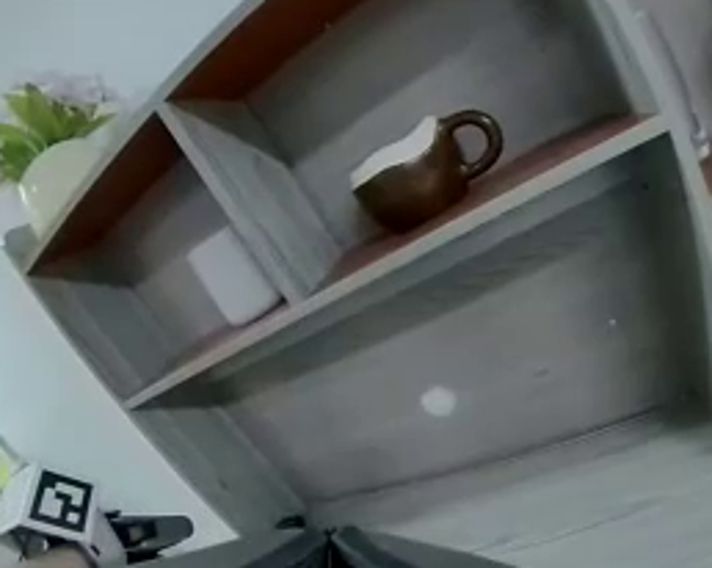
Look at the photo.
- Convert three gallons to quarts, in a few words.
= 12 quarts
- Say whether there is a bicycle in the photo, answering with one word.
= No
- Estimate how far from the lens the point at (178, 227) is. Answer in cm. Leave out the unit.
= 51.4
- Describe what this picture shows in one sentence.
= A tilted view of a grey wooden shelf unit holding a brown and white mug-like vessel and a white object, with a potted plant on top and part of a gripper at the bottom edge.
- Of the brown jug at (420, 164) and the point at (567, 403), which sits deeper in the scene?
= point at (567, 403)
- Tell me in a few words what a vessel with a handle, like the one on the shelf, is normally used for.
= Holding or pouring drinks
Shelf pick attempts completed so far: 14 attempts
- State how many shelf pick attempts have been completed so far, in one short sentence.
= 14 shelf pick attempts have been completed so far.
